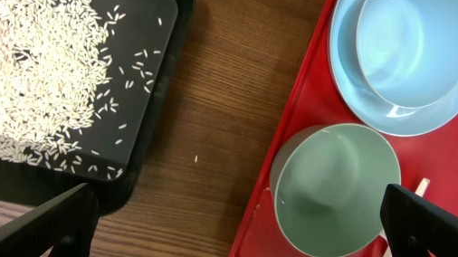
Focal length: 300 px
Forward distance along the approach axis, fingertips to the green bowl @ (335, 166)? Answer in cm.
16.1
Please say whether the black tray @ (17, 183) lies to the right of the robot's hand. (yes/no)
no
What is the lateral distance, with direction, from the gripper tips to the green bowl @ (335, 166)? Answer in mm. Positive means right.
93
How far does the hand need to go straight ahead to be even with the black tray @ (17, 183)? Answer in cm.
9.0
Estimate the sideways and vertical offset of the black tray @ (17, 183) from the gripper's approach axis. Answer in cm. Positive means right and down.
[-16.2, 7.8]
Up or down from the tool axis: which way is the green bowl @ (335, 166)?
down
